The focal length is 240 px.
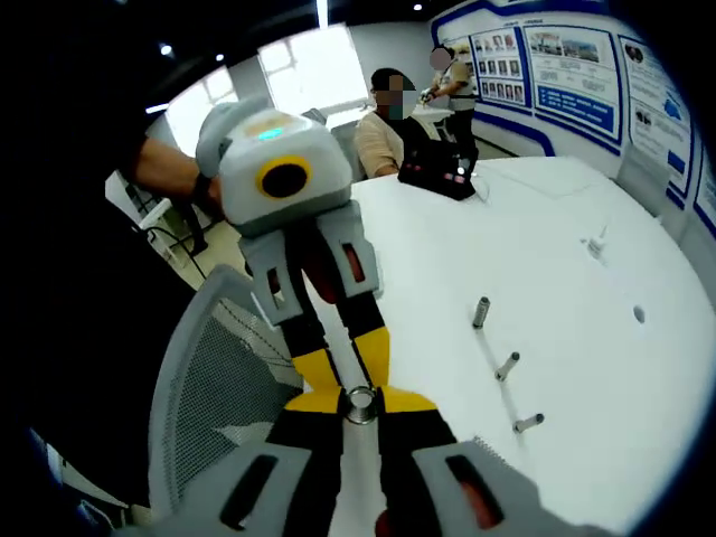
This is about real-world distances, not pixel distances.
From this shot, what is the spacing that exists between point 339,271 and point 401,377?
195 mm

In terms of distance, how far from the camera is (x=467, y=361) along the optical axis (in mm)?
263

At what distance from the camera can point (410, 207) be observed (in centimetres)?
53.6

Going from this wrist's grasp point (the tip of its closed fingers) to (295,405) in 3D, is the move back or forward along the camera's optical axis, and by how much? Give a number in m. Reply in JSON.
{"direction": "back", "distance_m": 0.047}

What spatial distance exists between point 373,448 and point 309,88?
4.578 metres

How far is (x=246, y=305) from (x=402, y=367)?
23.3 centimetres

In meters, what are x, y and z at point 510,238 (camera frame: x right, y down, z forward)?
(0.290, -0.075, 0.390)

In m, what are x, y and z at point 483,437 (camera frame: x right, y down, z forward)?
(0.136, 0.179, 0.191)

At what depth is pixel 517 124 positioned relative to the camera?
1.953 meters

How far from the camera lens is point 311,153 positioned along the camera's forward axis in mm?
95

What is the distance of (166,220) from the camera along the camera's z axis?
7.821 feet

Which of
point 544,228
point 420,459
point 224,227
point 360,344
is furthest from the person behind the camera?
point 224,227

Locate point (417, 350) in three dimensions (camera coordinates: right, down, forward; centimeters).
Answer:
(7.3, 9.6, 29.2)

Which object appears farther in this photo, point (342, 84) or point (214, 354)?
point (342, 84)

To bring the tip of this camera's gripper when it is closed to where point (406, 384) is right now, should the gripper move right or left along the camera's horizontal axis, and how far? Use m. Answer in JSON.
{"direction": "right", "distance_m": 0.050}

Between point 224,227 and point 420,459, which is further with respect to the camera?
point 224,227

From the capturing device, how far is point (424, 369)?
0.888ft

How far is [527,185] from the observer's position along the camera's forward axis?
51.7 cm

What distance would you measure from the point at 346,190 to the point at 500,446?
0.963ft

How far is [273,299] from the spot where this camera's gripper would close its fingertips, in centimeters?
7.4

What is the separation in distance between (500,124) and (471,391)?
343.5cm

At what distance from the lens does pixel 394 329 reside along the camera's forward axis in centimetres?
32.3

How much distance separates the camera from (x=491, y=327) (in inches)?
11.21

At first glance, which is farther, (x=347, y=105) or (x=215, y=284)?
(x=347, y=105)

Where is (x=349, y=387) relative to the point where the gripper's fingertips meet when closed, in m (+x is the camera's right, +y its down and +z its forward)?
(-0.020, 0.079, 0.151)

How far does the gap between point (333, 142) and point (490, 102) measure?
141.83 inches

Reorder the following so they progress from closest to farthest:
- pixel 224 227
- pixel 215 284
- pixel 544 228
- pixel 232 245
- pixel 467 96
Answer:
pixel 215 284, pixel 544 228, pixel 467 96, pixel 232 245, pixel 224 227
